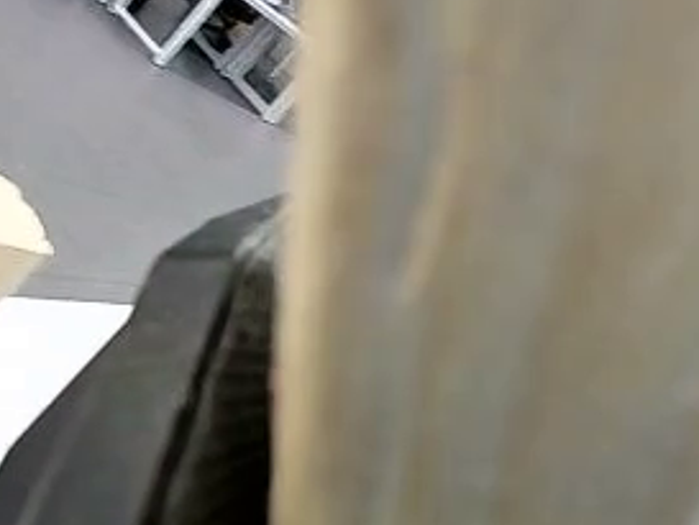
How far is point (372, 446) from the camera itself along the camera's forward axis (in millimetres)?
57

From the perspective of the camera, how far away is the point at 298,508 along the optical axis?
0.059m

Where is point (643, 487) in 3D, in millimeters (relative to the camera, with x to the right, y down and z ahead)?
(21, 16, 55)

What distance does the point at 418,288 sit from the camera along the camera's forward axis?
52mm

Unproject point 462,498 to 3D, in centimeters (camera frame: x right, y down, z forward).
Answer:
(0.8, 1.7, 5.7)

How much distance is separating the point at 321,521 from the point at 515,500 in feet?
0.046

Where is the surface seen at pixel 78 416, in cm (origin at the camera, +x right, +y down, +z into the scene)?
(-2.0, 1.1, 6.2)

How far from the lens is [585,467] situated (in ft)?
0.180

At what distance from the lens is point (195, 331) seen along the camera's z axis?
0.064 m

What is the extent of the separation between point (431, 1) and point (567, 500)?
0.119ft

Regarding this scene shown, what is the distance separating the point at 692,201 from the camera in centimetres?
4.6

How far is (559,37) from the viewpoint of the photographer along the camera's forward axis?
1.73 inches

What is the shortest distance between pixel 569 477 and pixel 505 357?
0.010 m

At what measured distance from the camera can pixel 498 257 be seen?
50 millimetres

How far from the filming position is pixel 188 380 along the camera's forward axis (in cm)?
6.2
